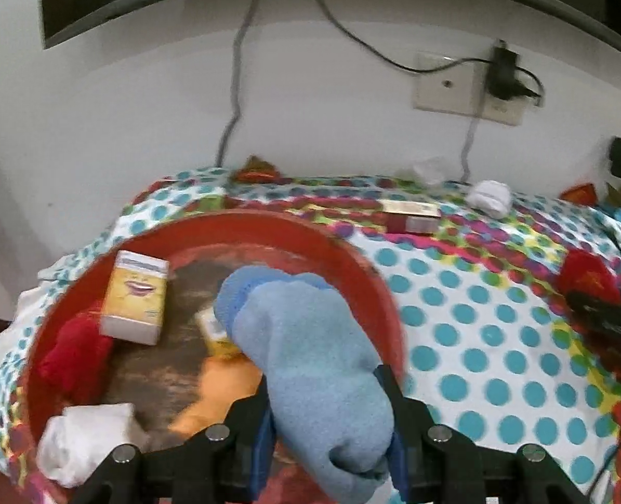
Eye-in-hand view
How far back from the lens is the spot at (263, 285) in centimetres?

11.1 cm

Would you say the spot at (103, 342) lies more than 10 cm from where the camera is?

Yes

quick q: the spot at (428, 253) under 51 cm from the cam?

Yes

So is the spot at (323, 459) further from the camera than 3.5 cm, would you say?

Yes

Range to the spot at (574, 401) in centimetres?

17.3 cm

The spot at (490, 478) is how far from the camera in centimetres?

5.3 cm

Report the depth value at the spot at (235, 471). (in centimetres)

6.0 cm

